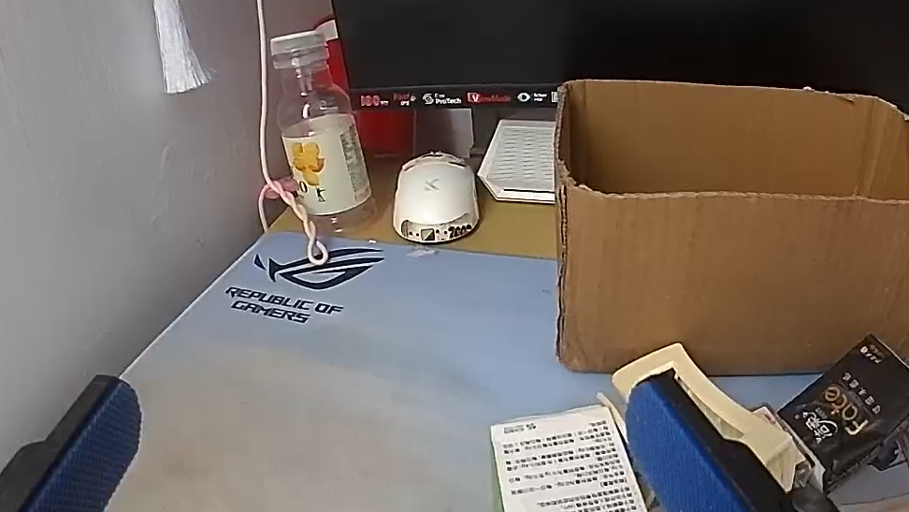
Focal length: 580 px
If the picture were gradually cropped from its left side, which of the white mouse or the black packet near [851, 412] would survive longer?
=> the black packet
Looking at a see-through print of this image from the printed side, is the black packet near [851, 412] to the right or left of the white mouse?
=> right
